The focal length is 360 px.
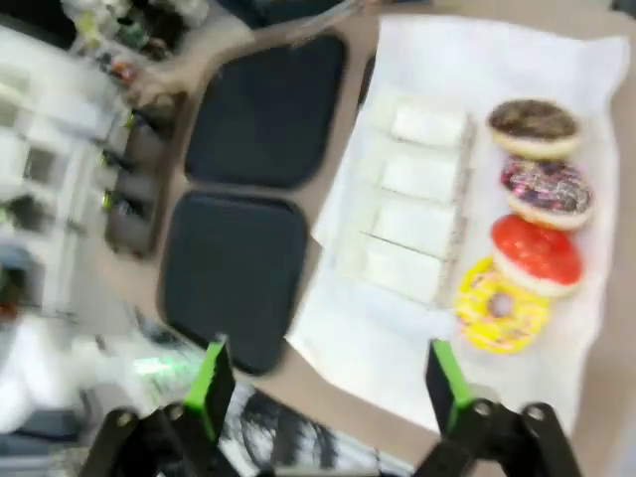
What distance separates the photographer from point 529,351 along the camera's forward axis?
0.968 ft

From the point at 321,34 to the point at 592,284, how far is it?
0.528m

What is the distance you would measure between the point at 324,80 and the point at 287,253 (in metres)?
0.268

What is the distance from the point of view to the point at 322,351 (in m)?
0.403

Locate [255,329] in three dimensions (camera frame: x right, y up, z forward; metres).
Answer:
(-0.094, -0.125, 0.522)

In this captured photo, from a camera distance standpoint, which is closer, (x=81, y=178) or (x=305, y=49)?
(x=305, y=49)

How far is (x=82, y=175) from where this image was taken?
3.750 metres

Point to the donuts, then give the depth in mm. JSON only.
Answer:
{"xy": [501, 307], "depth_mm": 303}

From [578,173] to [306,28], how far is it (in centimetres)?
50.4

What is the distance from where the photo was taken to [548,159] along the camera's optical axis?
0.273 meters

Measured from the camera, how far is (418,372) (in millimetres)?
350

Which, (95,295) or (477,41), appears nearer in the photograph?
(477,41)

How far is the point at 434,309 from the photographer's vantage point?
14.19 inches

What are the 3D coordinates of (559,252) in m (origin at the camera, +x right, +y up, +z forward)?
(0.204, -0.006, 0.257)

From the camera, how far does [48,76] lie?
9.742ft

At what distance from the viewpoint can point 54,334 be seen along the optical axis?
745mm

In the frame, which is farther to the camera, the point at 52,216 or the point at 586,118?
the point at 52,216

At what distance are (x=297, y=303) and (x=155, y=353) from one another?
617mm
